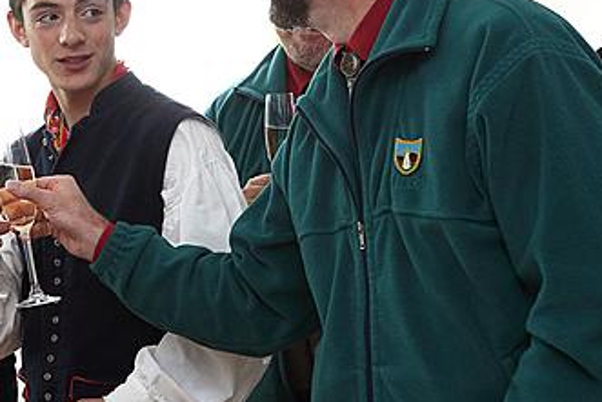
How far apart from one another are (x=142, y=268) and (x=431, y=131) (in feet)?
1.67

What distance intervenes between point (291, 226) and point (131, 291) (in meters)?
0.23

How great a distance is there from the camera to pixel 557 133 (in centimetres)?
148

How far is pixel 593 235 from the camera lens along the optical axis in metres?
1.47

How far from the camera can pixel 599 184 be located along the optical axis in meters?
1.48

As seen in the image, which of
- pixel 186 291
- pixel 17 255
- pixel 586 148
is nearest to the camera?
pixel 586 148

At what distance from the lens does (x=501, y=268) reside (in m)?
1.53

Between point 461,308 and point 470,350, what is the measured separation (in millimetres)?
45

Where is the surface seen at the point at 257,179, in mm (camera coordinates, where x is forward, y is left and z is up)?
(2389, 73, 36)

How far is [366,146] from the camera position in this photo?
162cm

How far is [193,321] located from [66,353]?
319mm

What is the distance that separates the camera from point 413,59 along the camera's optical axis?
62.7 inches

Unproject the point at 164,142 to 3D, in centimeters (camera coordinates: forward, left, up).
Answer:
(209, 20, 9)

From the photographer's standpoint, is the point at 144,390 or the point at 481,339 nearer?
the point at 481,339

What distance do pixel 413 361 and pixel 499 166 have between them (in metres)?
0.23

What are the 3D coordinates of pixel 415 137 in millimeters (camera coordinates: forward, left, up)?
(1561, -123, 69)

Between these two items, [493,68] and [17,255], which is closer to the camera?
[493,68]

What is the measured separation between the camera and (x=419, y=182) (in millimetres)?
1551

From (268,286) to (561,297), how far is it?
1.61ft

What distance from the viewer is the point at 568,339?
1442 mm

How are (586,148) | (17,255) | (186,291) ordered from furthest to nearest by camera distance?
(17,255), (186,291), (586,148)

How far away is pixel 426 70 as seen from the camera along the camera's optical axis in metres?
1.57

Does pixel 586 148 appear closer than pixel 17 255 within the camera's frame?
Yes
